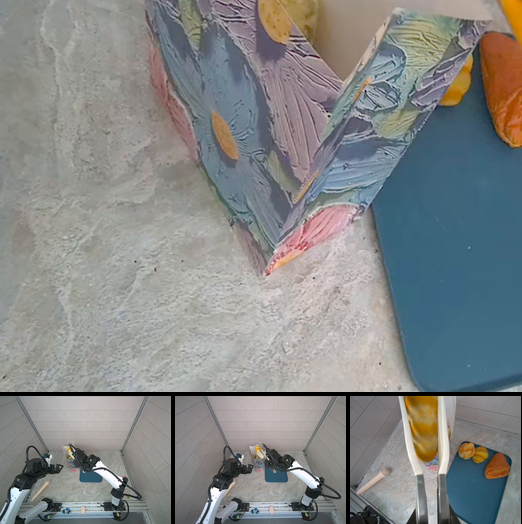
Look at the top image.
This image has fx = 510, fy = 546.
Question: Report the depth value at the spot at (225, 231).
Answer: 47.2 centimetres.

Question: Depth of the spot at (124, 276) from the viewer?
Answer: 45.2 centimetres.

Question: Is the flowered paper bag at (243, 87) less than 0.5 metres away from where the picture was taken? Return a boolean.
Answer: True

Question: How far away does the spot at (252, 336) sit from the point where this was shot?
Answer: 44.2 centimetres.

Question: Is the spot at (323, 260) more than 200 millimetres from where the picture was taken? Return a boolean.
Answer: True

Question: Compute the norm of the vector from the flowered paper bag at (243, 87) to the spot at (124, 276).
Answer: 20.6 centimetres.

